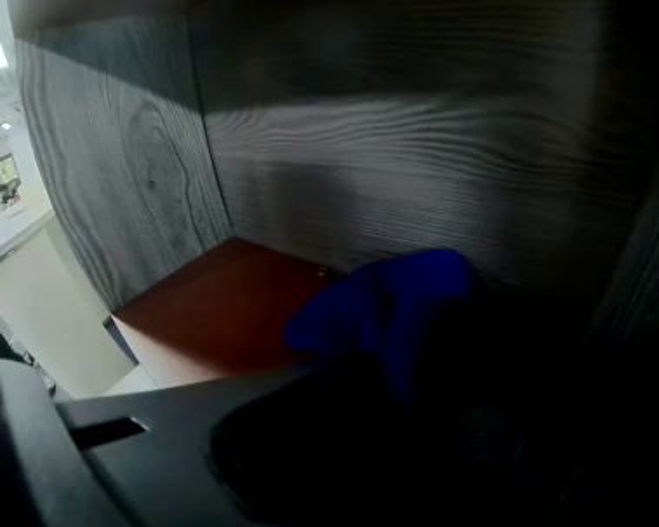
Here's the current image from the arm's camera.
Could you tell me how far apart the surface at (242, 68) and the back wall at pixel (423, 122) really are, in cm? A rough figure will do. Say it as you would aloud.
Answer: Fourteen centimetres
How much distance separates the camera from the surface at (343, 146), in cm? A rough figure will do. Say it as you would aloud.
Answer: Fourteen centimetres
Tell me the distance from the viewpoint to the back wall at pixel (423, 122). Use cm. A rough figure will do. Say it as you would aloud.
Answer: Eleven centimetres
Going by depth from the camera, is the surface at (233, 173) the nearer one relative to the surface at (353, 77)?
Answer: No
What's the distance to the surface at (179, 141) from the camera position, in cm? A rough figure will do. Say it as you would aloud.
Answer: Twenty centimetres
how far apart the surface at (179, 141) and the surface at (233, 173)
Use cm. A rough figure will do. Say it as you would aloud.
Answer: Five centimetres
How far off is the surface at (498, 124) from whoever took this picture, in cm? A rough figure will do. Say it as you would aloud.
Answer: Eight centimetres
